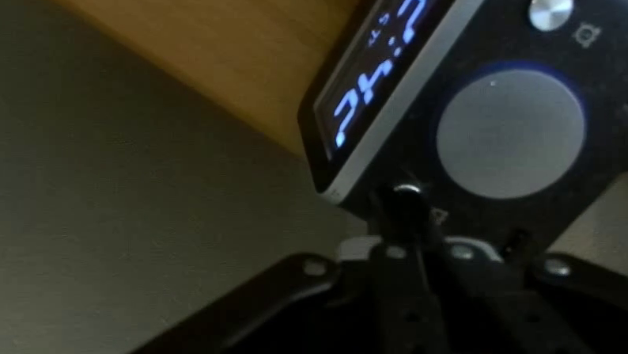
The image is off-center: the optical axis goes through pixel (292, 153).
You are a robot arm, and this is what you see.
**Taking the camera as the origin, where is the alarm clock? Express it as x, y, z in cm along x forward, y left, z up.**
(15.3, -5.8, 2.2)

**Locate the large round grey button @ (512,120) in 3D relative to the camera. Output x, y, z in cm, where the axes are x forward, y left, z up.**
(15.9, -6.0, 0.9)

